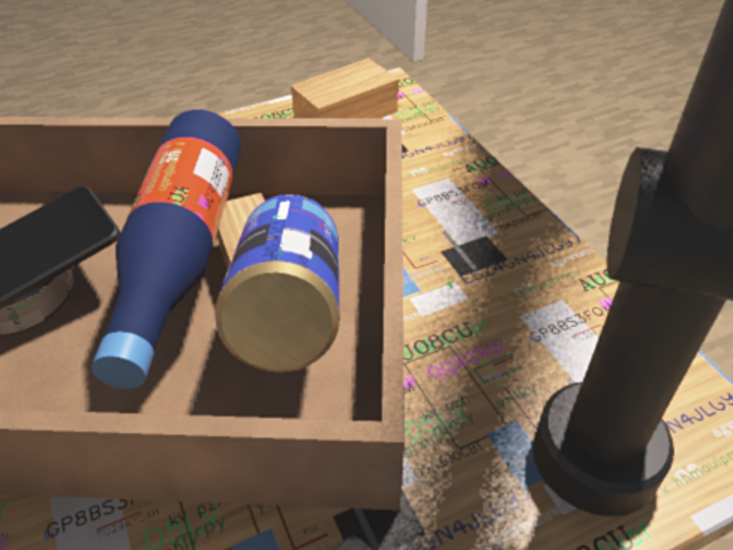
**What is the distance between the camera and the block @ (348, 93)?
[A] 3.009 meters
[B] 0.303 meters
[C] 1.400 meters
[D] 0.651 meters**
[D]

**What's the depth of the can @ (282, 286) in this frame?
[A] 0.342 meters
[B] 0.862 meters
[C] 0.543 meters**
[A]

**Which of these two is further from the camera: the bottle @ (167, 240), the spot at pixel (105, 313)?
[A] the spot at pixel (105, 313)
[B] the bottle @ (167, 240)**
[A]

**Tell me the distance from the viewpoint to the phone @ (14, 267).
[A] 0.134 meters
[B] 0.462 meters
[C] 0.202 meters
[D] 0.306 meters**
[B]

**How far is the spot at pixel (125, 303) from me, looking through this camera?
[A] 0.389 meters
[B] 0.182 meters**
[A]

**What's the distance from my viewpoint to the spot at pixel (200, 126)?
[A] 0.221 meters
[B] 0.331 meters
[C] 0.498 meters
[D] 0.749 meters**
[C]

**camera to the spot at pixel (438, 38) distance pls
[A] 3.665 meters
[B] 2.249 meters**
[B]

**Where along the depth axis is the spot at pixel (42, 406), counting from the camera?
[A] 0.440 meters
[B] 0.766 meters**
[A]

